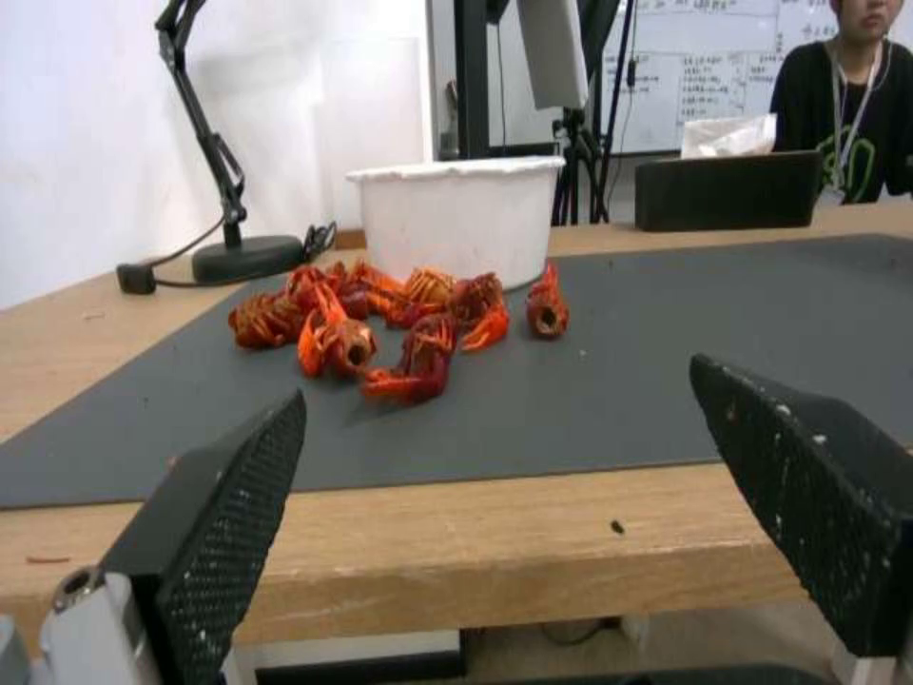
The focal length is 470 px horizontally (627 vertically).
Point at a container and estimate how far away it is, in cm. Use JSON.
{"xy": [474, 217], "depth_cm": 40.8}
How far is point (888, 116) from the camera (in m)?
1.66
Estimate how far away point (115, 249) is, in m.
0.79
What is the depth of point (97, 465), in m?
0.23
